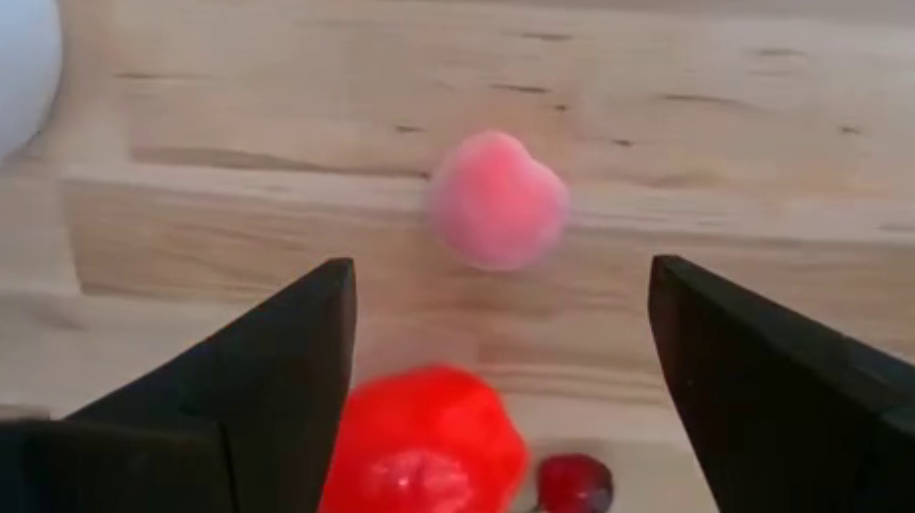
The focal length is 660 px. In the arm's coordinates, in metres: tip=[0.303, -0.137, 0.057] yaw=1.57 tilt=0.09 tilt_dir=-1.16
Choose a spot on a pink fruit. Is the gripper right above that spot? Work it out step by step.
Pink fruit: pixel (501, 198)
Going straight down, the gripper lands at: (510, 173)
Offset right in the picture ≈ -0.002 m
Offset up in the picture ≈ -0.005 m
Picture right, in the arm's axes = (cos(yaw), sin(yaw)) = (cos(1.57), sin(1.57)) = (0.001, 1.000)
Picture up, in the arm's axes = (-sin(yaw), cos(yaw)) = (-1.000, 0.001)
Move = offset right × picture right + offset up × picture up = -0.002 × (0.001, 1.000) + (-0.005) × (-1.000, 0.001) = (0.005, -0.002) m
Target = tip + move = (0.303, -0.137) + (0.005, -0.002) = (0.308, -0.139) m
Distance to move = √(0.005² + (-0.002)²) = 0.005 m
Lined up (within 0.02 m)? 0.005 < 0.02, so yes
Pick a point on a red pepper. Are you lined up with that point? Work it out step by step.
Red pepper: pixel (429, 451)
Going straight down, the gripper lands at: (510, 173)
Offset right in the picture ≈ -0.017 m
Offset up in the picture ≈ -0.064 m
Picture right, in the arm's axes = (cos(yaw), sin(yaw)) = (cos(1.57), sin(1.57)) = (0.001, 1.000)
Picture up, in the arm's axes = (-sin(yaw), cos(yaw)) = (-1.000, 0.001)
Move = offset right × picture right + offset up × picture up = -0.017 × (0.001, 1.000) + (-0.064) × (-1.000, 0.001) = (0.064, -0.017) m
Target = tip + move = (0.303, -0.137) + (0.064, -0.017) = (0.367, -0.154) m
Distance to move = √(0.064² + (-0.017)²) = 0.066 m
Lined up (within 0.02 m)? 0.066 ≥ 0.02, so no
